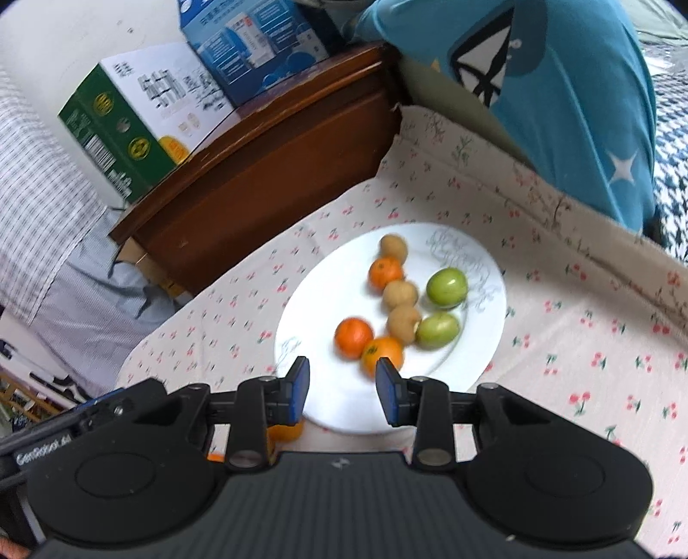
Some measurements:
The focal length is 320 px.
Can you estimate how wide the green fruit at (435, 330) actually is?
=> About 1.3 inches
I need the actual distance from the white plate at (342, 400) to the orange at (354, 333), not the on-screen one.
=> About 2.1 inches
